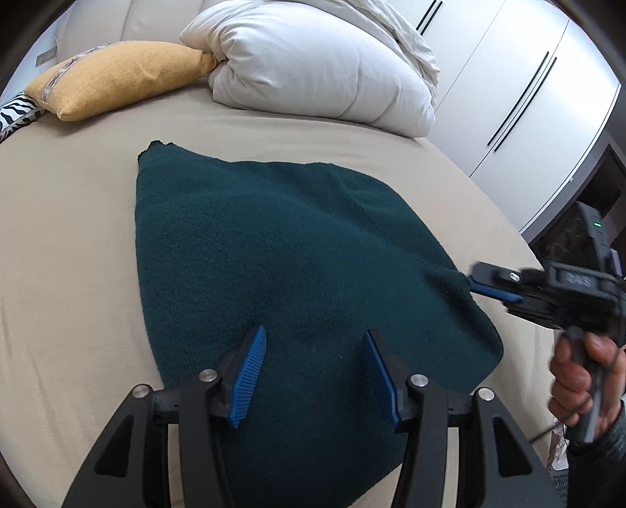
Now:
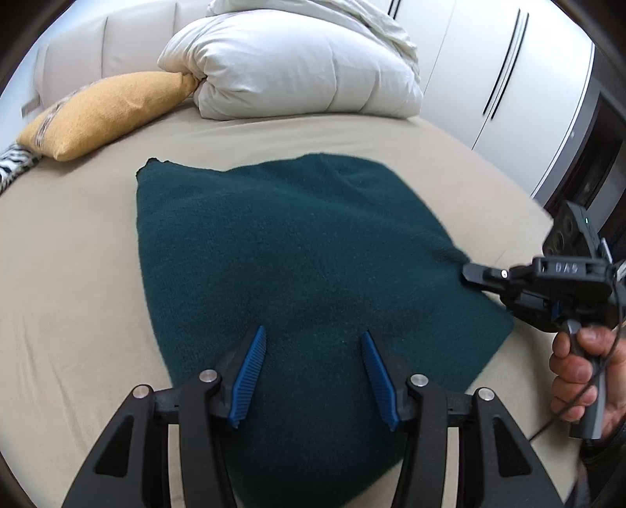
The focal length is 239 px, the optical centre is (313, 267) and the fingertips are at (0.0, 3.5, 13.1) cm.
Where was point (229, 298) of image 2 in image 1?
[234, 306]
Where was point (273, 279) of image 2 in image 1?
[278, 291]
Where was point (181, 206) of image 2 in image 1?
[189, 202]
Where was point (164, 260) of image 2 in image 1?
[167, 257]
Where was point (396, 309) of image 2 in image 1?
[393, 332]
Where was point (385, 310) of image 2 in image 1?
[382, 331]
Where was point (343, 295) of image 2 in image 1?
[344, 315]
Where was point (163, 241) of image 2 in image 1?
[167, 237]
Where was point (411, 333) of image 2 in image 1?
[408, 353]
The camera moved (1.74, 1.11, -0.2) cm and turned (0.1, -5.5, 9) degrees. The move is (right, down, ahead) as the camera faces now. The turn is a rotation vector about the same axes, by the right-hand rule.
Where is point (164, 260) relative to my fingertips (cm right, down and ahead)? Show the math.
In image 1: (167, 257)
Lens distortion: too large to triangulate
Depth by eye ≈ 13.2 cm
Right of the camera ≈ -9.6 cm
Down from the camera ≈ -0.5 cm
From the fingertips = (right, down, depth) − fingertips = (-9.6, -0.5, 13.2) − (0.0, 3.5, 13.1) = (-9.6, -4.0, 0.1) cm
Would the fingertips close on that exact spot? no
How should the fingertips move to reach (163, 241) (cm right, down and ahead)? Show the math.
In image 1: (167, 237)
Lens distortion: too large to triangulate
Depth by eye ≈ 13.9 cm
Right of the camera ≈ -10.2 cm
Down from the camera ≈ -1.8 cm
From the fingertips = (right, down, depth) − fingertips = (-10.2, -1.8, 13.9) − (0.0, 3.5, 13.1) = (-10.2, -5.3, 0.8) cm
Would the fingertips close on that exact spot? no
